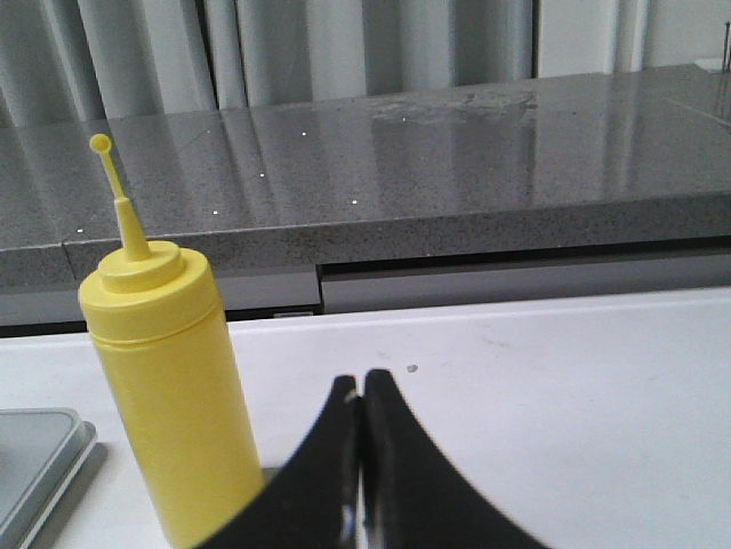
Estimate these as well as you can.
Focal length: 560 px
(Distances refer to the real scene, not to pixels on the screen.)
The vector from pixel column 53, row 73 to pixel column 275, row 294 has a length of seventy-seven centimetres.
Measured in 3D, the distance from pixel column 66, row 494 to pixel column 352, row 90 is eighty-one centimetres.
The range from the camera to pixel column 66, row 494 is thirty-six centimetres.
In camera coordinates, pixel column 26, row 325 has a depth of fifty-seven centimetres.
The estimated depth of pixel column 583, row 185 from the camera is fifty centimetres.
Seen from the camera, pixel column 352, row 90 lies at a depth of one hundred one centimetres.
